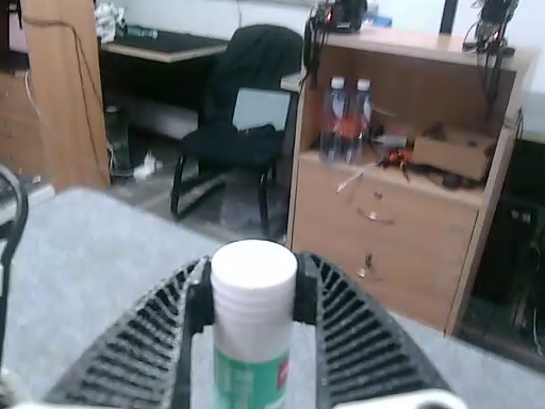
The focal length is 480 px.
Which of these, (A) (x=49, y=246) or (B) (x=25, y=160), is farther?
(B) (x=25, y=160)

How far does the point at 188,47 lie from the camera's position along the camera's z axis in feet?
7.147

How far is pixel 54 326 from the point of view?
56.2 cm

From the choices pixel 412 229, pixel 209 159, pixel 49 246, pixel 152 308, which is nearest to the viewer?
pixel 152 308

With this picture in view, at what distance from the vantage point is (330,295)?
0.355ft

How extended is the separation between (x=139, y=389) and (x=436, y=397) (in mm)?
50

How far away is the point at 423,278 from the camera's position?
4.403 ft

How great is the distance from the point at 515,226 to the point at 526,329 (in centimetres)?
39.6

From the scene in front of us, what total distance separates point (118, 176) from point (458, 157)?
1.766 meters

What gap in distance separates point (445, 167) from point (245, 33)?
1151mm

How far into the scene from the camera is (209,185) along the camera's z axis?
2.410m

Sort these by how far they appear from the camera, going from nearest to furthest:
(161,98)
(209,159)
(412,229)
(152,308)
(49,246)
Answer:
(152,308), (49,246), (412,229), (209,159), (161,98)

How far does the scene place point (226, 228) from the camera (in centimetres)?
209.2

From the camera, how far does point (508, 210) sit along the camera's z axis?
4.728 feet

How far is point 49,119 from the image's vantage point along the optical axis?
1.985m

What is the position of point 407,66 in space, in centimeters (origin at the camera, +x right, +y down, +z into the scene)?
(37.2, -38.1, 130.1)

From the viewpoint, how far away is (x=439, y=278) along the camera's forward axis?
131.5 cm

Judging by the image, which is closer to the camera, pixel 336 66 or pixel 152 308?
pixel 152 308

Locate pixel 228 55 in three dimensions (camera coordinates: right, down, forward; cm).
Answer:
(-19.2, -64.8, 208.7)

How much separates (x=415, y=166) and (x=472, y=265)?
312 mm

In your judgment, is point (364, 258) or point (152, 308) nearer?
point (152, 308)

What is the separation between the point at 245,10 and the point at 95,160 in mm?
985

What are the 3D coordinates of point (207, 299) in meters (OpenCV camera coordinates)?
(-0.016, 0.024, 0.121)
